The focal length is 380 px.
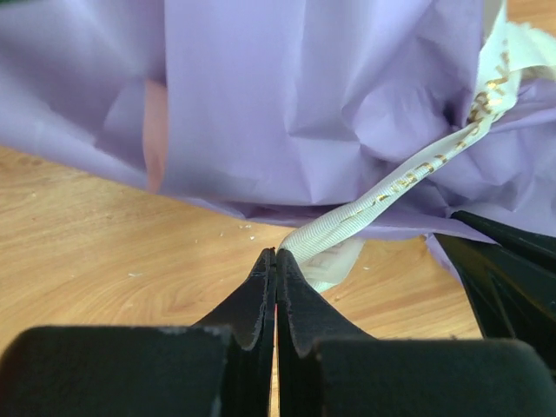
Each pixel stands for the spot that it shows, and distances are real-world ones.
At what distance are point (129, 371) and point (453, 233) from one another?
0.589 ft

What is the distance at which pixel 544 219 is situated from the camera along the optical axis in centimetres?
21.4

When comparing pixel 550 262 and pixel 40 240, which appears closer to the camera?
pixel 550 262

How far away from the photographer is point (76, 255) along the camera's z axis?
19.5 cm

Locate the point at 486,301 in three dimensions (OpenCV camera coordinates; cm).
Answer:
(11.0, 4.9, 19.6)

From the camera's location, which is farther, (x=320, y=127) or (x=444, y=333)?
(x=444, y=333)

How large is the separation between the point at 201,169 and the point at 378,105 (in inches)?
3.01

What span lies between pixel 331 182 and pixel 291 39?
5.7 centimetres

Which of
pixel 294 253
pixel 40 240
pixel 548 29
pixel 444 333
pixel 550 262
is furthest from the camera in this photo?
pixel 444 333

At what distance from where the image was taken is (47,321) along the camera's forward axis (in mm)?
199

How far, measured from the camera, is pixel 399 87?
156 mm

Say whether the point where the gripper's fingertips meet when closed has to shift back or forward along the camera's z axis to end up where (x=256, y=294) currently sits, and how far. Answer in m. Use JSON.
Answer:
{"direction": "back", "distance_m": 0.054}

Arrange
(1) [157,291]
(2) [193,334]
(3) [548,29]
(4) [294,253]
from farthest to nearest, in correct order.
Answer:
(3) [548,29], (1) [157,291], (4) [294,253], (2) [193,334]

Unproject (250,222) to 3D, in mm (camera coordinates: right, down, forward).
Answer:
(-16, 8, 217)

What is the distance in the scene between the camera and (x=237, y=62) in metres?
0.134

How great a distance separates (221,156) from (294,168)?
3.0 centimetres

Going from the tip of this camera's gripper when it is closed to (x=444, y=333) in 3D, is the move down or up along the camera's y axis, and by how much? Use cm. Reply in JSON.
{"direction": "down", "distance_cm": 7.6}

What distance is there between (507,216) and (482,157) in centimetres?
4.6

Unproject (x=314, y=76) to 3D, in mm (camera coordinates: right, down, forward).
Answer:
(14, -50, 143)

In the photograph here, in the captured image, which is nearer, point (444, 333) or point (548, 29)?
point (548, 29)

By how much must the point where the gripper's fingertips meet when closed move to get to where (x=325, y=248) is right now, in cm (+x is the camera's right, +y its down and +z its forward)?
(2.0, -0.3, 0.4)

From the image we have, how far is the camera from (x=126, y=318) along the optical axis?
21.1 centimetres

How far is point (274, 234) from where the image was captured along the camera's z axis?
8.78 inches

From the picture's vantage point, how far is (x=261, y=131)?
145mm

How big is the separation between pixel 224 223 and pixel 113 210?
0.192ft

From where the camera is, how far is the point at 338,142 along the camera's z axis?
15.6 cm

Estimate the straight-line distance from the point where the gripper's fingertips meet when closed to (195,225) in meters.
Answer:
0.075
